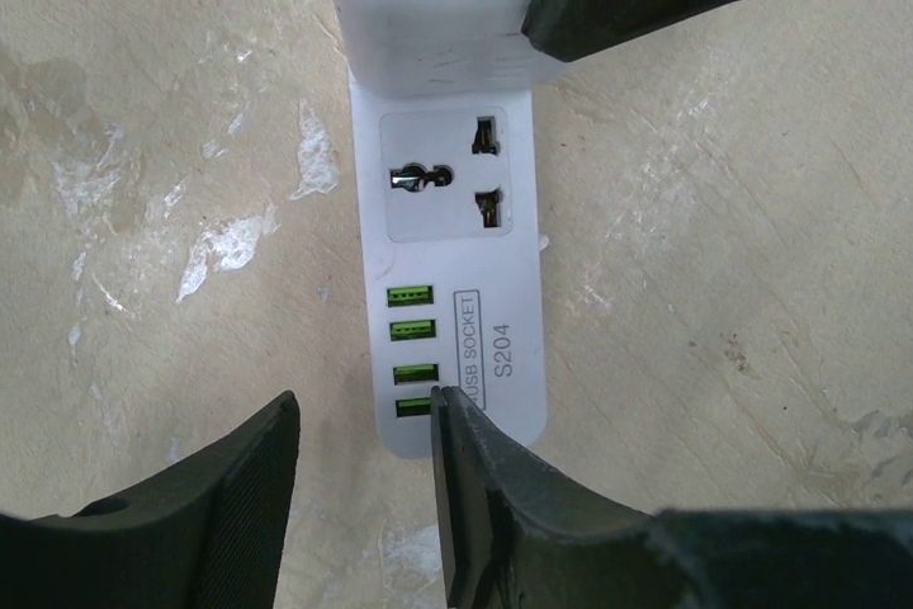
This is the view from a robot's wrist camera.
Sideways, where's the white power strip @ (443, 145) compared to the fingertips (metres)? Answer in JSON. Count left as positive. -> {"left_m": -0.02}
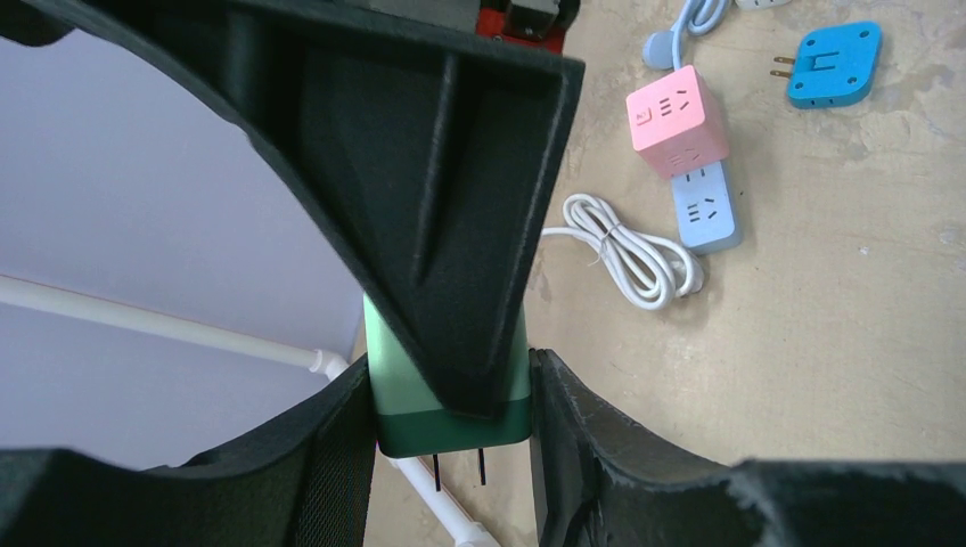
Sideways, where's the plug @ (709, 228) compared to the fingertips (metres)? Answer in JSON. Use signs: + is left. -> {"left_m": -0.19}
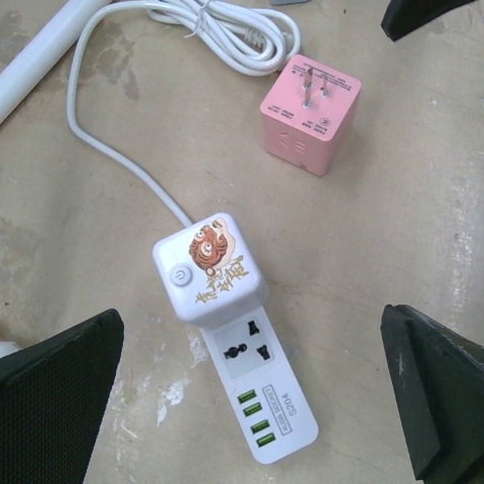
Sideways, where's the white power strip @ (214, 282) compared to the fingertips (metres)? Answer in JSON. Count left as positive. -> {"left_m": 0.03}
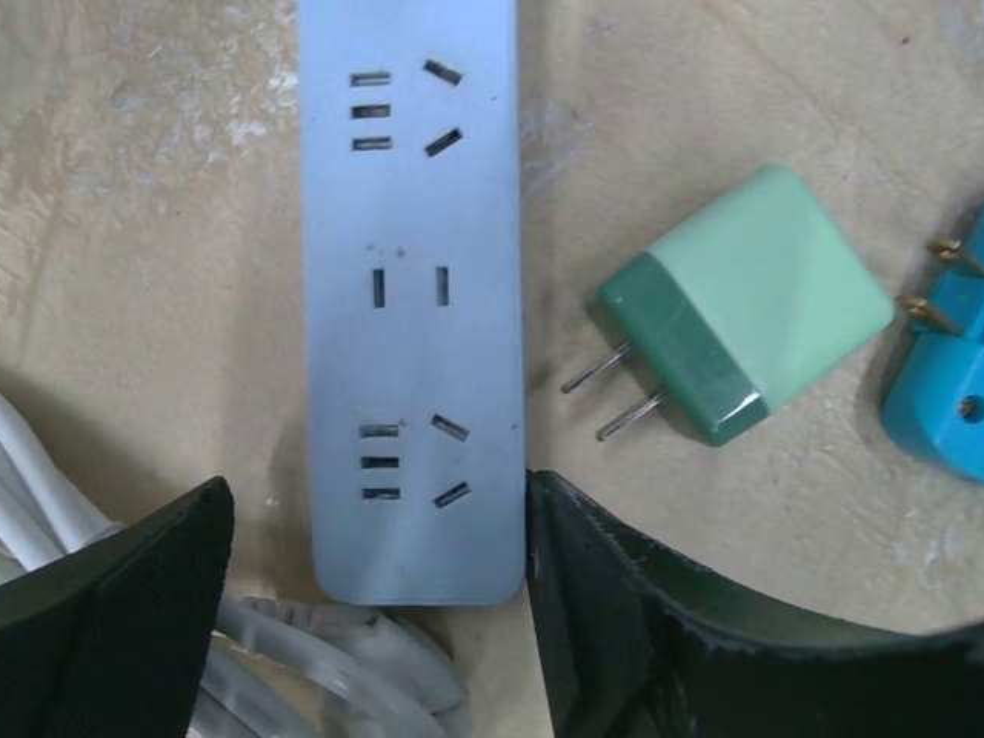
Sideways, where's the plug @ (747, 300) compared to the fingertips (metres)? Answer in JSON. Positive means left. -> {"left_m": -0.07}
